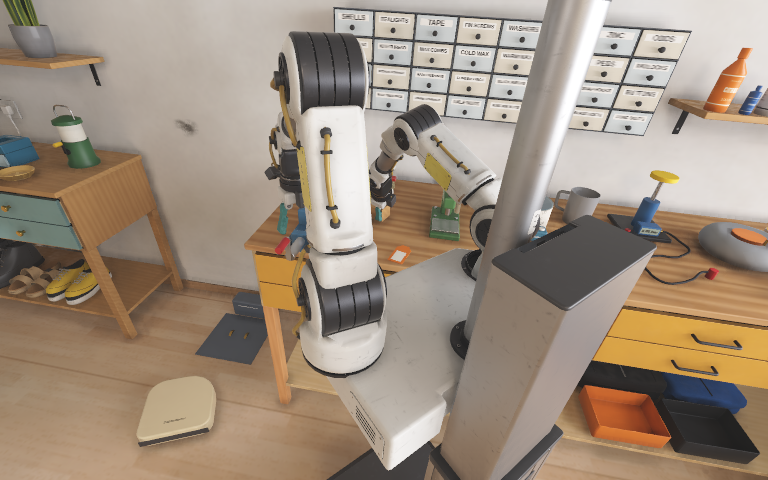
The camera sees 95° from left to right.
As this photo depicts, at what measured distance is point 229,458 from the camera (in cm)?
138.0

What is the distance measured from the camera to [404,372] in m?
0.511

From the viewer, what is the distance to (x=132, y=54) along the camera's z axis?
146.9cm

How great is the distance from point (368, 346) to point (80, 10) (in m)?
1.848

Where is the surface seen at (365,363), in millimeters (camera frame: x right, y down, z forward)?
(-26, 176, 501)

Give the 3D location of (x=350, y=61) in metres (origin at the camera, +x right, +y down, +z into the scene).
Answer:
(-0.034, -0.184, 0.362)

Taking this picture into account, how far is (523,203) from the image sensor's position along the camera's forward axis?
15.76 inches

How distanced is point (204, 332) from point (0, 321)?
108.4 centimetres

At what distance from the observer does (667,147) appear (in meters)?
1.323

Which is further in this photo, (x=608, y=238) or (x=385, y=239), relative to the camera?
(x=385, y=239)

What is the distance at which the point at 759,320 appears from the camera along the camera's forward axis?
92.5 cm

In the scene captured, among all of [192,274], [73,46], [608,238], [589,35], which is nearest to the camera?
[589,35]

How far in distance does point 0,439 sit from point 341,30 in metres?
2.031

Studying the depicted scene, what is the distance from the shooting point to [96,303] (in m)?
1.809

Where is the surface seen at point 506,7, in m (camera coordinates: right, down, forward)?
(0.410, -0.778, 1.177)

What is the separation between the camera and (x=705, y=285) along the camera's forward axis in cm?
103.2

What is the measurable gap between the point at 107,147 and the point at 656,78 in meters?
2.295

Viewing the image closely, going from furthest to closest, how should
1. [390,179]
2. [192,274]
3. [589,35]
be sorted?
[192,274]
[390,179]
[589,35]

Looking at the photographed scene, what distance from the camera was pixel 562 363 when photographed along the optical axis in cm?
40.1

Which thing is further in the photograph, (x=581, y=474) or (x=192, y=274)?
(x=192, y=274)

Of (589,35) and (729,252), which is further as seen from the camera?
(729,252)

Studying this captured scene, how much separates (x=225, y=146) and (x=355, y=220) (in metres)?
1.452

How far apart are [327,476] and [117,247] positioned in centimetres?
179.1
